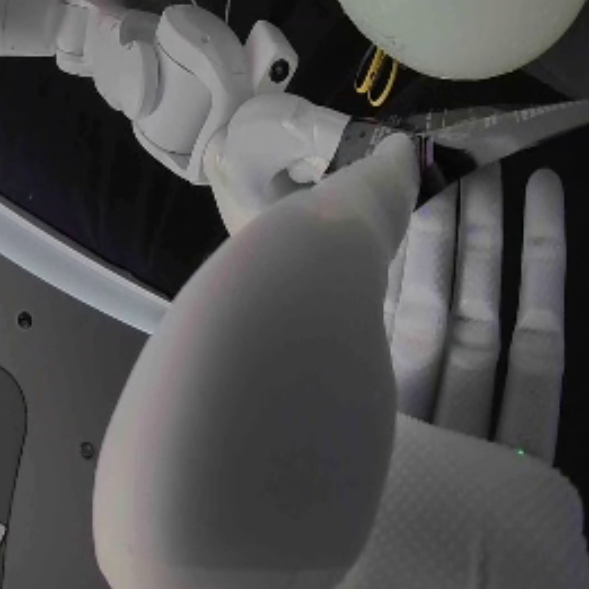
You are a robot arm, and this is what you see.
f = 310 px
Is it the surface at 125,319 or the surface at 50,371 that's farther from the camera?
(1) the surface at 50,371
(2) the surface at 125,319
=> 2
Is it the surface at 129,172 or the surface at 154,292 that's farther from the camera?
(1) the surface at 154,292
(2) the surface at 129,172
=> 1
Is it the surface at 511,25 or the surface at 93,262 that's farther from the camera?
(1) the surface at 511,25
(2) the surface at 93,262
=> 2
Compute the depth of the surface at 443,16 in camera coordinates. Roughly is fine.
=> 0.1 metres
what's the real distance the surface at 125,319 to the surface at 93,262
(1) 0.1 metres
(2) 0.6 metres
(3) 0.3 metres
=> 3
